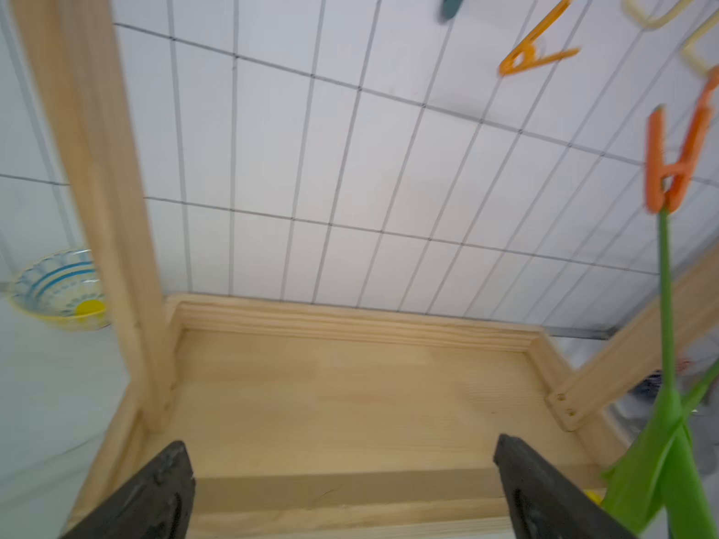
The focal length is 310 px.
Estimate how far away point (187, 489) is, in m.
0.095
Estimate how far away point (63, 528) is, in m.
0.227
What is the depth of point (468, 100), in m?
0.347
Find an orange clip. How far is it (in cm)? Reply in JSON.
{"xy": [525, 50], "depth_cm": 32.1}
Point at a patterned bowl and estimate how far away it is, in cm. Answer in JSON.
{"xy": [55, 291], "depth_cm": 35.2}
